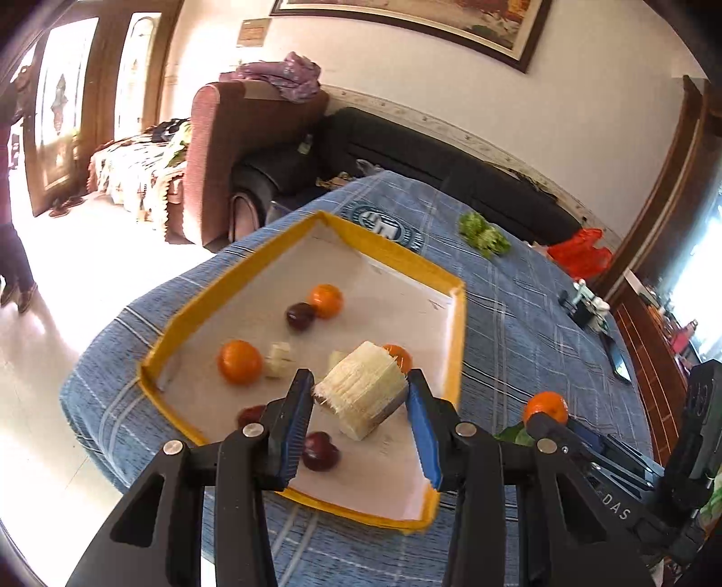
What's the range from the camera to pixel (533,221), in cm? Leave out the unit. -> 139.4
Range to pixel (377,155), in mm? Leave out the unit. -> 1478
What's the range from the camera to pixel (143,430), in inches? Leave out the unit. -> 5.5
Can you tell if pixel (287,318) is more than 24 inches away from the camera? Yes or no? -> no
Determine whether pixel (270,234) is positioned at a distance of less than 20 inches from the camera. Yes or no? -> yes
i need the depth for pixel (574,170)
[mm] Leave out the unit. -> 1258
